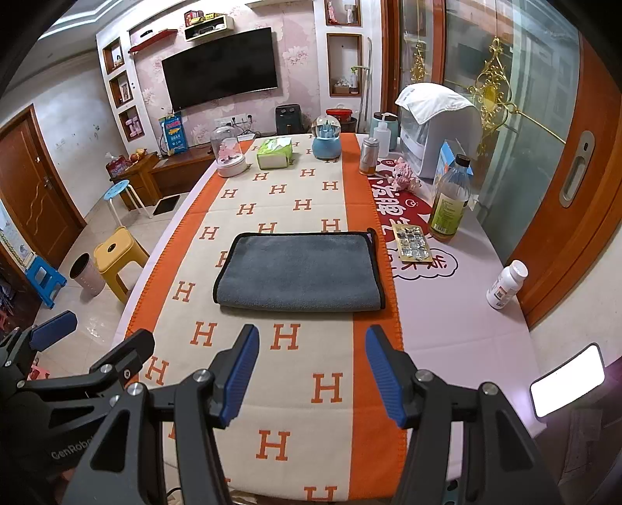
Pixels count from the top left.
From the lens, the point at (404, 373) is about 9 cm away.
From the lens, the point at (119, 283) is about 120 cm away.
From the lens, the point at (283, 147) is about 70 cm away.
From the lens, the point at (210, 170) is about 79 cm away.
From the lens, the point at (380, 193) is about 61 cm away.
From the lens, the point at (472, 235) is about 50 cm away.
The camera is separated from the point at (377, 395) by 30 cm.
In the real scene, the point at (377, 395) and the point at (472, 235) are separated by 45 cm, point to point.
